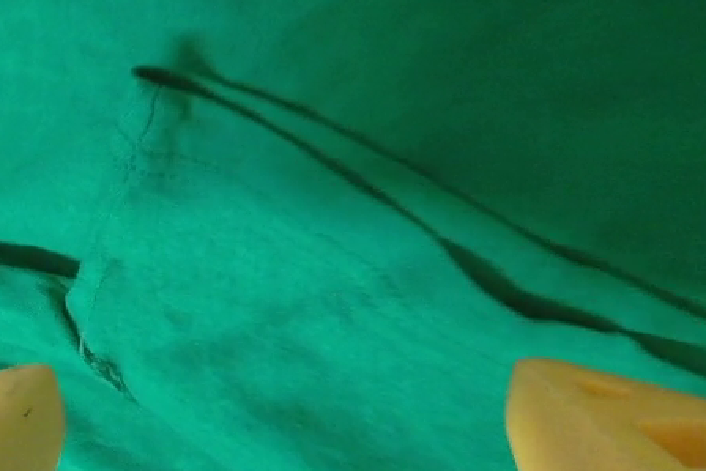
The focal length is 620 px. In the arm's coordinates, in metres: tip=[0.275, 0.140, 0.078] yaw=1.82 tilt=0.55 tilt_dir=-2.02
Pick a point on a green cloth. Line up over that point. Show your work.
Green cloth: at (375, 134)
Going straight down, the gripper lands at: (372, 300)
Gap right in the picture ≈ 0.001 m
Gap up in the picture ≈ 0.036 m
Picture right, in the arm's axes = (cos(yaw), sin(yaw)) = (cos(1.82), sin(1.82)) = (-0.247, 0.969)
Picture up, in the arm's axes = (-sin(yaw), cos(yaw)) = (-0.969, -0.247)
Move = gap right * picture right + gap up * picture up = 0.001 * (-0.247, 0.969) + 0.036 * (-0.969, -0.247) = (-0.035, -0.008) m
New position = tip + move = (0.275, 0.140) + (-0.035, -0.008) = (0.240, 0.132) m
Distance to move = sqrt((-0.035)^2 + (-0.008)^2) = 0.036 m
Already lined up (within 0.02 m)? 0.036 >= 0.02, so no
